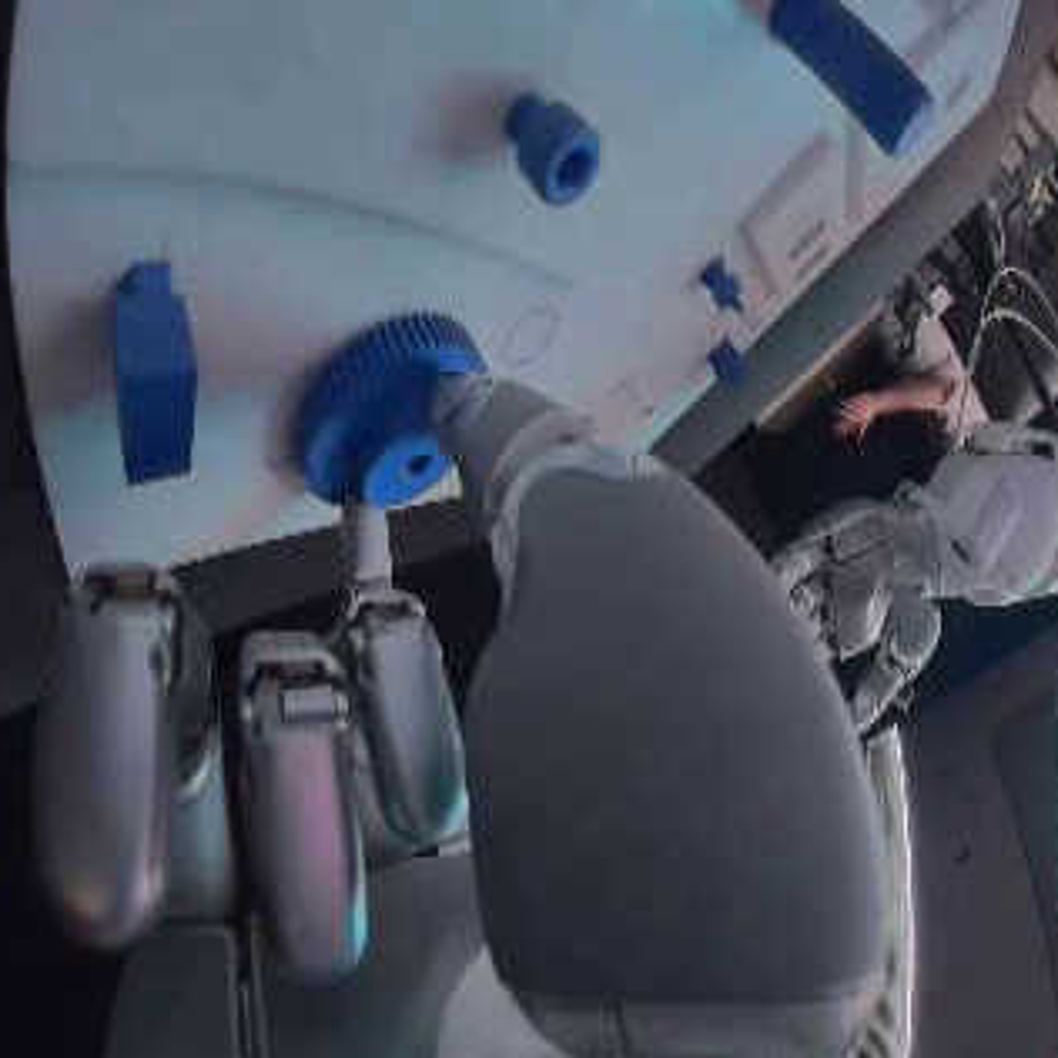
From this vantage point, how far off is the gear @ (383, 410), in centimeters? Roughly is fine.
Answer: 13 cm or so.
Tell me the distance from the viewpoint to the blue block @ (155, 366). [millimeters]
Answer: It's roughly 56 mm from the lens.
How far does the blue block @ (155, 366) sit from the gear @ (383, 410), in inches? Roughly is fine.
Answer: It comes to 3 in.
